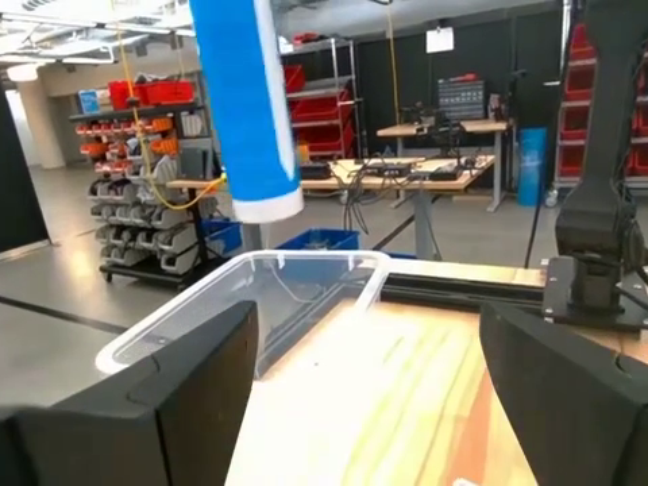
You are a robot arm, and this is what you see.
Estimate the camera's range to the point at (201,142). I need it in m. Reply in plain English.
=> The point at (201,142) sits 2.67 metres from the camera.
Estimate the camera's range to the point at (177,447). I need it in m. Reply in plain English.
=> The point at (177,447) sits 0.06 metres from the camera.
Estimate the camera's range to the point at (131,37). I need it in m. Reply in plain English.
=> The point at (131,37) sits 4.97 metres from the camera.
Estimate the camera's range to the point at (477,320). I need it in m. Reply in plain English.
=> The point at (477,320) sits 0.61 metres from the camera.
Estimate the camera's range to the point at (95,134). I need it in m. Reply in plain English.
=> The point at (95,134) sits 3.01 metres from the camera.
Estimate the camera's range to the point at (10,147). I need it in m. Reply in plain English.
=> The point at (10,147) sits 4.00 metres from the camera.
